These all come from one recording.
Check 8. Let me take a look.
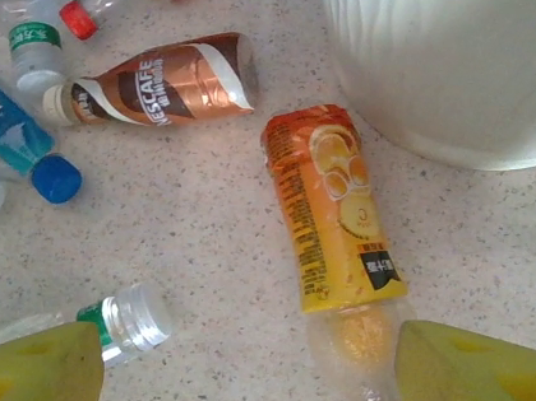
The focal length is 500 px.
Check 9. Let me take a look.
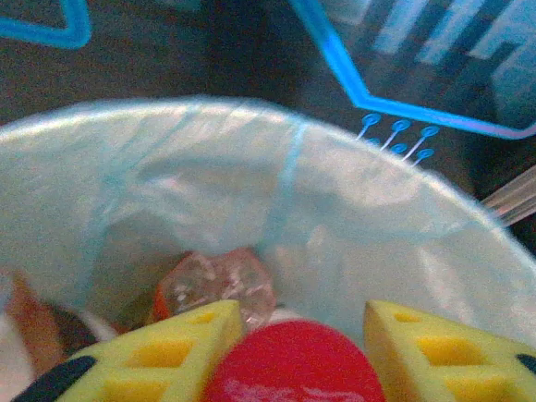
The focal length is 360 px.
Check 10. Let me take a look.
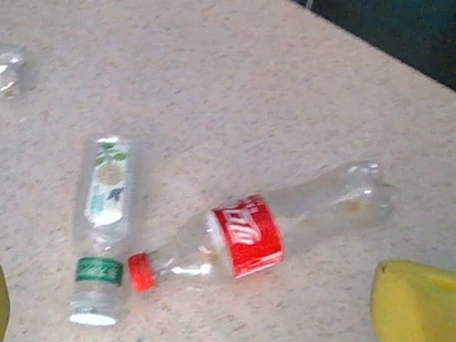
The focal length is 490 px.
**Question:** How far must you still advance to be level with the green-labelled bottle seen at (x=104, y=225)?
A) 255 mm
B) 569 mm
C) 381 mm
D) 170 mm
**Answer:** A) 255 mm

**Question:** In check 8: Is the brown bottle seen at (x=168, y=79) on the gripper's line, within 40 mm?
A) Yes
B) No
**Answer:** B) No

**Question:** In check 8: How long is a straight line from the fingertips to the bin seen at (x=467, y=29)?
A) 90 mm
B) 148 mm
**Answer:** B) 148 mm

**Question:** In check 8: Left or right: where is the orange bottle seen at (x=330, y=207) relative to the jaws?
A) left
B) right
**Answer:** B) right

